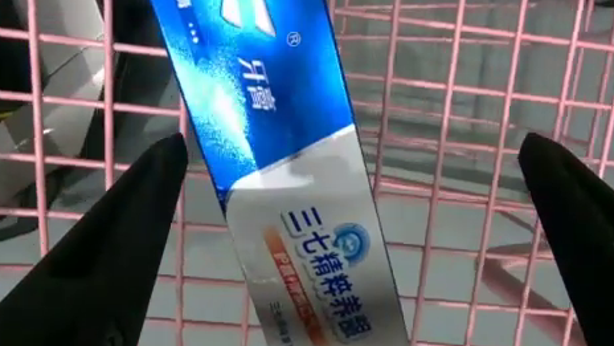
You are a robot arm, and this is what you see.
(1) Report the depth value at the spot at pixel 224,264. Report lengths in millimeters. Roughly is fine. Leave out the unit.
Solution: 776
(2) Does the camera see the spot at pixel 90,55 at a greater distance than the spot at pixel 394,169? Return a boolean.
Solution: False
(3) Guess how far the spot at pixel 541,126 is from the lens. Report lengths in millimeters. Roughly is fine. Leave out the unit.
Solution: 761
(4) Is the spot at pixel 58,86 at a shallower depth than the spot at pixel 473,109? Return a boolean.
Solution: True
